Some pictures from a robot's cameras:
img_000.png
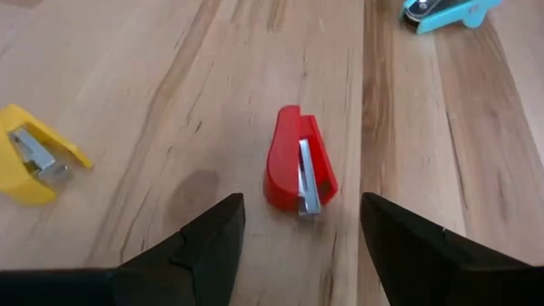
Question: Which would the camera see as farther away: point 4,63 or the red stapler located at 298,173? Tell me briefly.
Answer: Point 4,63, I'd say.

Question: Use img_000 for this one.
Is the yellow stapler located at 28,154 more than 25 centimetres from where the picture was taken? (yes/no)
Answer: no

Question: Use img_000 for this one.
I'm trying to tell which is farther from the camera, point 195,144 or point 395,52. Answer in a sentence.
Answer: Point 395,52 is deeper.

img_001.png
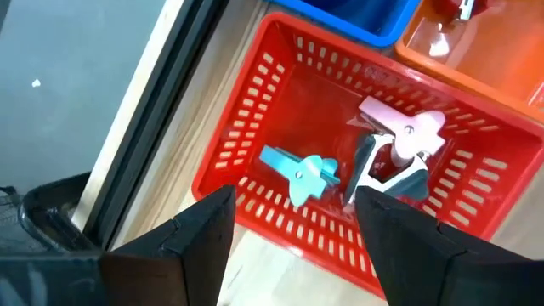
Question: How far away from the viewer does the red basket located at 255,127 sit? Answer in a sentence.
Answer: That's 19.3 centimetres.

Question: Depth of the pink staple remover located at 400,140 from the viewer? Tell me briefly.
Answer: About 15.4 centimetres.

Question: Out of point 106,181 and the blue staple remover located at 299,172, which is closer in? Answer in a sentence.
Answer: That would be the blue staple remover located at 299,172.

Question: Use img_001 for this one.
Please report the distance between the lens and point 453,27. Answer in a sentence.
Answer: I'd estimate 17.3 centimetres.

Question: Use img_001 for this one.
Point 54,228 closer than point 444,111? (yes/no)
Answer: no

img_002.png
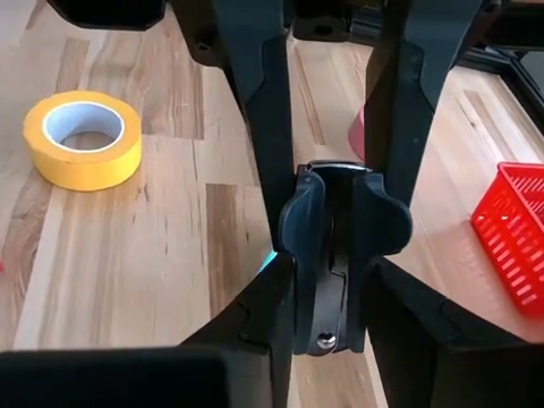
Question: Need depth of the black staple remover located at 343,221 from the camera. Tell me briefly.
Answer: Roughly 9.5 centimetres from the viewpoint.

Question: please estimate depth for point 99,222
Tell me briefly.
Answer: 21.7 centimetres, roughly.

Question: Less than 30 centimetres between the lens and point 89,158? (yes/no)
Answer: yes

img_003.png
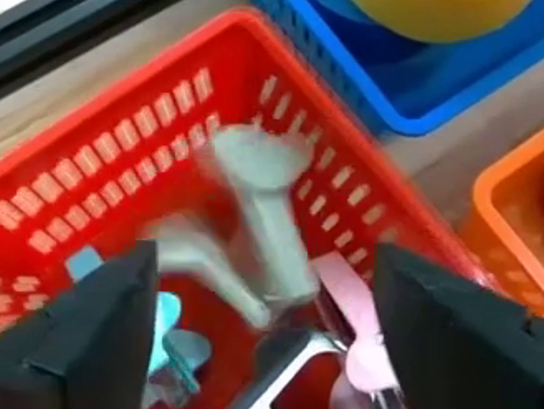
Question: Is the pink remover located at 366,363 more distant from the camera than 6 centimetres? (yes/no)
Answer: yes

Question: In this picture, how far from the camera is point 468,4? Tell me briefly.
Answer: 14.1 centimetres or so.

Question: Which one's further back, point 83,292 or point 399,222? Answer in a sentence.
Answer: Point 399,222 is deeper.

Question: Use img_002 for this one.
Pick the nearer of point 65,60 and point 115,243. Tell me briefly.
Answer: Looks like point 115,243.

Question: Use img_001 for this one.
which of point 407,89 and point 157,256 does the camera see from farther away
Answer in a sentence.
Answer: Point 407,89, it's more distant.

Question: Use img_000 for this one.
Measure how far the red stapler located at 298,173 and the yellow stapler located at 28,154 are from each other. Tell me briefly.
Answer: roughly 9.6 centimetres

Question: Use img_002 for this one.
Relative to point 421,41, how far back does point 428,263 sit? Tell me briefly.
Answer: About 17.3 centimetres.

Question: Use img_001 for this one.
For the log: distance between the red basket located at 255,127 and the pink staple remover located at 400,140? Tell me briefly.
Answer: Approximately 9.3 centimetres.

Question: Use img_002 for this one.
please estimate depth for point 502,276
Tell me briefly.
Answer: Looks like 26.9 centimetres.

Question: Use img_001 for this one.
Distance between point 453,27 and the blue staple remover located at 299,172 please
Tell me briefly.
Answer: 13.5 centimetres or so.

